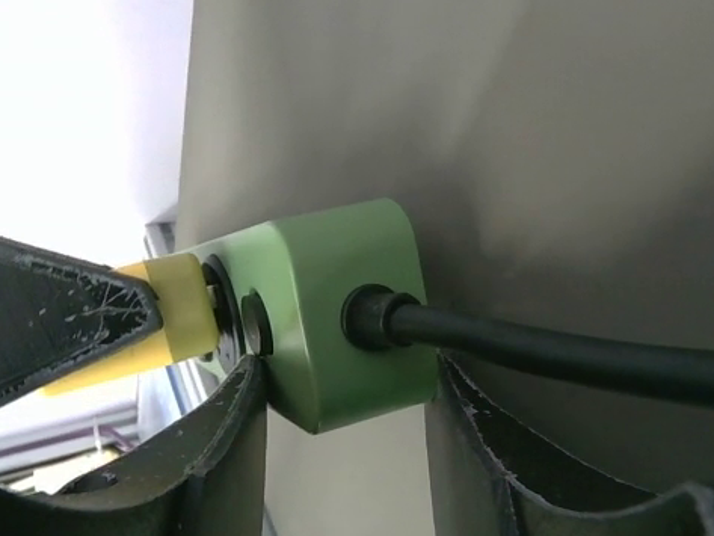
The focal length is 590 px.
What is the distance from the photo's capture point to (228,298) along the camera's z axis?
0.490ft

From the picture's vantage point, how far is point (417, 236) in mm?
149

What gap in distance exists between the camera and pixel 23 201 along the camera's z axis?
0.41 meters

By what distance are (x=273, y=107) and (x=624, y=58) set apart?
0.14 meters

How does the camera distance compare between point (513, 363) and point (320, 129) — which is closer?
point (513, 363)

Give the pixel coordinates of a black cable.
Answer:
(613, 360)

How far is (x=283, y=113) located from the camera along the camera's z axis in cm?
21.0

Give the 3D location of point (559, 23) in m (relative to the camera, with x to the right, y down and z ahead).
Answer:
(0.035, -0.043, 0.103)

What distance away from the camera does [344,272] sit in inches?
4.50

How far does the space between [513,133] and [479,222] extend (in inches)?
0.83

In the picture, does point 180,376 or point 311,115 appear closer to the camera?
point 311,115

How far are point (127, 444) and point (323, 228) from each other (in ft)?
1.86

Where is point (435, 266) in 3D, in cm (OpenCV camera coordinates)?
(1.9, 0.0, 14.4)

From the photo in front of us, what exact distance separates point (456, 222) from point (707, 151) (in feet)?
0.19

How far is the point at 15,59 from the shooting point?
1.094ft

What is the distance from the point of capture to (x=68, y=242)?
452mm

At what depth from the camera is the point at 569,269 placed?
4.26 inches

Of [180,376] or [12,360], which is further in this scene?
[180,376]
